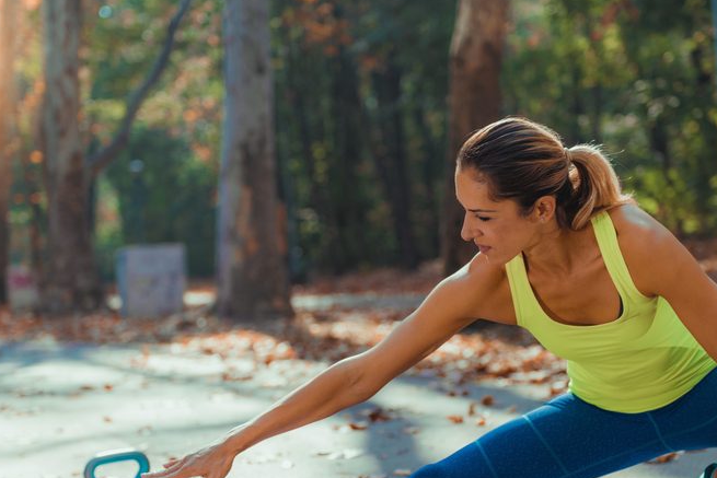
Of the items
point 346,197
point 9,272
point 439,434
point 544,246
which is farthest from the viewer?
point 346,197

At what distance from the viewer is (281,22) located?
31.1 m

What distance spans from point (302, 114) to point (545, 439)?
3062 centimetres

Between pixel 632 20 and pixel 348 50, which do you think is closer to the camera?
pixel 632 20

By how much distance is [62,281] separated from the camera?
865 inches

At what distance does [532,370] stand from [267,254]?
287 inches

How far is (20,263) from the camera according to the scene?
60727mm

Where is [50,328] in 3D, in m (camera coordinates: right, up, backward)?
(-5.22, -1.52, -20.16)

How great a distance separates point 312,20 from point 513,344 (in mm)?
17110

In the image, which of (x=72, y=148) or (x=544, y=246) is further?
(x=72, y=148)

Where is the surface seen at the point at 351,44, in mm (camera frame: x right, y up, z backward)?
(-162, 4884, -29981)

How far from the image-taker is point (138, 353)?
579 inches

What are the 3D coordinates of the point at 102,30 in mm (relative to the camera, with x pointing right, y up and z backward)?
(-7133, 5816, -33429)

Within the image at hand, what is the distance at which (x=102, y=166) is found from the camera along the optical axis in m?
23.5

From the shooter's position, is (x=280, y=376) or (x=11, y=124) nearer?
(x=280, y=376)

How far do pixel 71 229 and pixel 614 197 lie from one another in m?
19.3

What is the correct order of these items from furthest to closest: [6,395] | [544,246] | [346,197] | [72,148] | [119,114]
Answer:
1. [119,114]
2. [346,197]
3. [72,148]
4. [6,395]
5. [544,246]

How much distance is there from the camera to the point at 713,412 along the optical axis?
11.9 feet

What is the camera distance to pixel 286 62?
1306 inches

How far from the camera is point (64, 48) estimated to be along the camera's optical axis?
70.7ft

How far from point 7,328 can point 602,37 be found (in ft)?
51.6

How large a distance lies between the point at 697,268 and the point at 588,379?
23.4 inches

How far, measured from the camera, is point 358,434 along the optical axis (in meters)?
7.41
